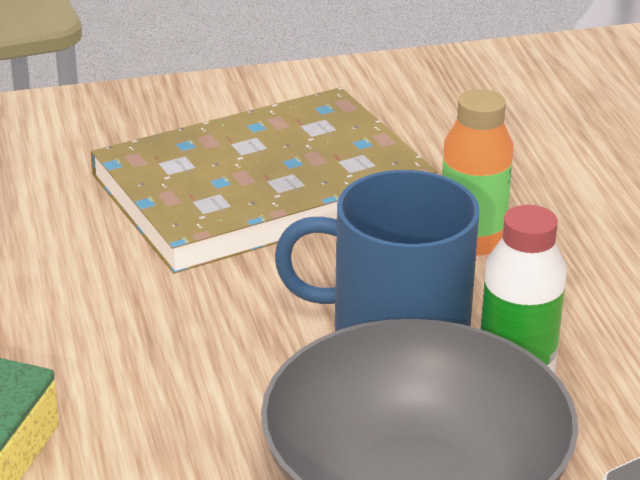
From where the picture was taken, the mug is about 37.4 in away.
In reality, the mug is 4.7 in wide.
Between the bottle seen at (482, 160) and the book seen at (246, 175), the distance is 6.8 in.
